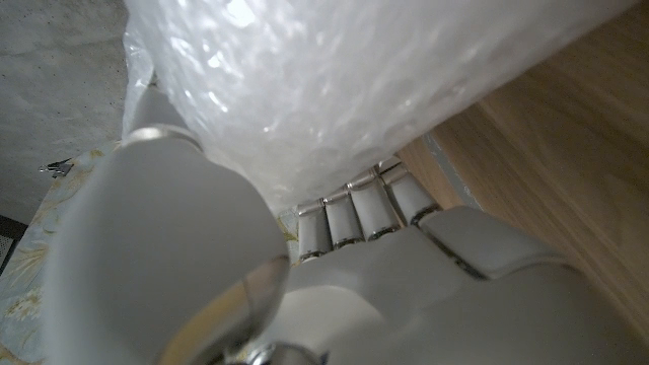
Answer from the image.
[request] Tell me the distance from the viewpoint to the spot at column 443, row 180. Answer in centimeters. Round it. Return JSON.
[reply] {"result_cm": 31}
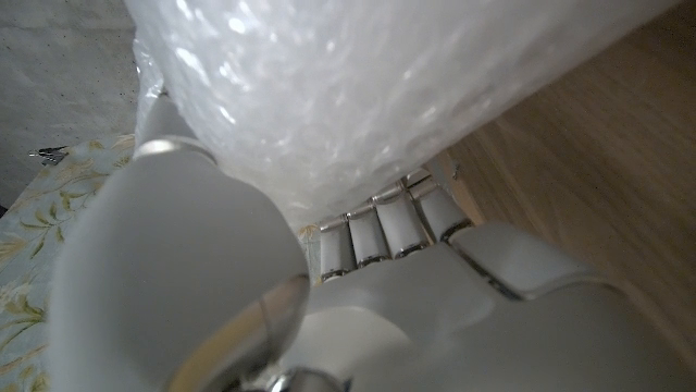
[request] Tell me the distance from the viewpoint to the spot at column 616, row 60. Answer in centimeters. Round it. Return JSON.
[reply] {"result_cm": 14}
